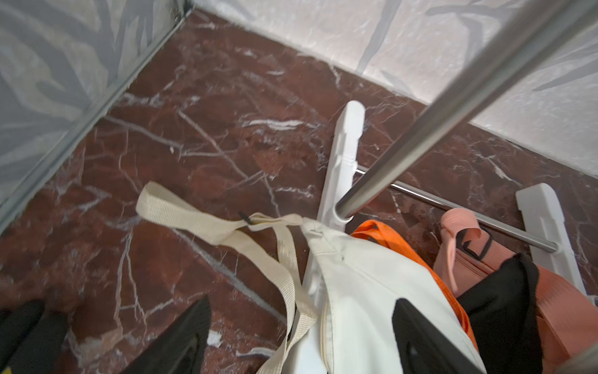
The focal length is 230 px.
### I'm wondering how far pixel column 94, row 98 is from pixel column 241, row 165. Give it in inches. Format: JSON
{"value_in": 10.1}

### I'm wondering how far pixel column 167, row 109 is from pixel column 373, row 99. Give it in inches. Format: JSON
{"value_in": 14.4}

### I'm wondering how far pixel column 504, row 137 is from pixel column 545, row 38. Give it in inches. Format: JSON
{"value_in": 22.6}

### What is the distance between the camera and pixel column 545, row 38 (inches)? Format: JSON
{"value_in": 3.4}

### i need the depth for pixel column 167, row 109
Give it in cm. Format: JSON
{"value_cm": 32.6}

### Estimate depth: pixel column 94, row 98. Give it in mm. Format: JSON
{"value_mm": 350}

